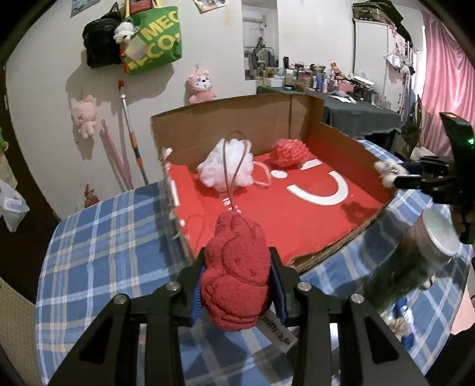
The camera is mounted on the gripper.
(1) Does the red fuzzy rabbit-shaped plush at pixel (234, 280) stretch wider than 2 inches? Answer in JSON.
Solution: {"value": false}
(2) Not the pixel distance, the real one: how far is the red fuzzy rabbit-shaped plush at pixel (234, 280) from the red plush toy at pixel (287, 153) in inches? Answer in JSON.
Solution: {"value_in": 11.8}
(3) Depth of the large brown cardboard box from the viewer in inches? Answer in JSON.
Solution: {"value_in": 13.4}
